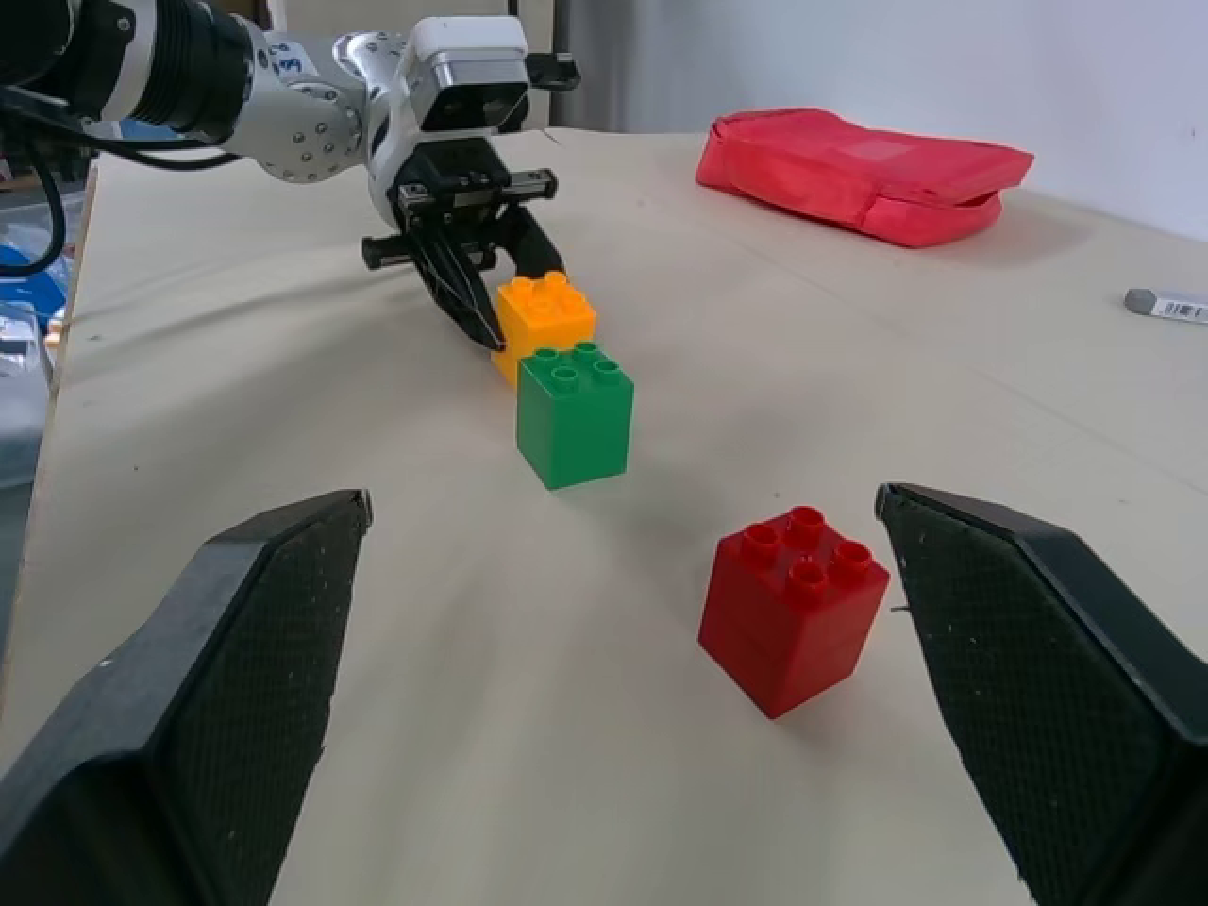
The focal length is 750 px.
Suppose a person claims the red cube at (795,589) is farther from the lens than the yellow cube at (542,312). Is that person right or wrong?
Wrong
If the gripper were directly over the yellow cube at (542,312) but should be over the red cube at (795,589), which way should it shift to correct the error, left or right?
Right
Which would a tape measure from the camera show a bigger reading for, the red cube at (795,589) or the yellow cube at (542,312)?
The yellow cube
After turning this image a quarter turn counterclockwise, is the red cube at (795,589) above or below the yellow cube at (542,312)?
Above
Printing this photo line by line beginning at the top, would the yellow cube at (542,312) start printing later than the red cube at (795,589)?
No
